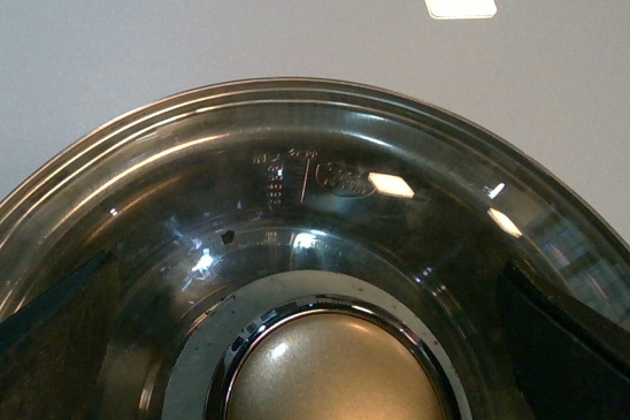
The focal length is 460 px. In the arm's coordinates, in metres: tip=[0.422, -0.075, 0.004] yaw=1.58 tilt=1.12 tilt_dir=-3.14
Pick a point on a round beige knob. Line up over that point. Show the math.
Round beige knob: at (336, 391)
Where the gripper would land: (265, 400)
Offset right in the image ~ 0.004 m
Offset up in the image ~ -0.026 m
Image right, in the arm's axes = (cos(yaw), sin(yaw)) = (cos(1.58), sin(1.58)) = (-0.009, 1.000)
Image up, in the arm's axes = (-sin(yaw), cos(yaw)) = (-1.000, -0.009)
Move = offset right * image right + offset up * image up = 0.004 * (-0.009, 1.000) + (-0.026) * (-1.000, -0.009) = (0.026, 0.004) m
Target = tip + move = (0.422, -0.075) + (0.026, 0.004) = (0.448, -0.071) m
Length of the move = sqrt(0.026**2 + 0.004**2) = 0.026 m
Already lined up (within 0.02 m)? 0.026 >= 0.02, so no
